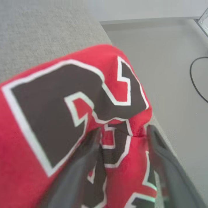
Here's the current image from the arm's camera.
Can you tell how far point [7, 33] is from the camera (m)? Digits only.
0.194
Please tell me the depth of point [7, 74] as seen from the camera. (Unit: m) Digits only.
0.164
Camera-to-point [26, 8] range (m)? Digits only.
0.233
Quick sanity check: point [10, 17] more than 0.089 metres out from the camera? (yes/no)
Yes
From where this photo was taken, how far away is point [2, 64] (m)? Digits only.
0.169
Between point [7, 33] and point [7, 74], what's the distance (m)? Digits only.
0.069
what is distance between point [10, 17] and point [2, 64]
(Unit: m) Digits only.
0.090
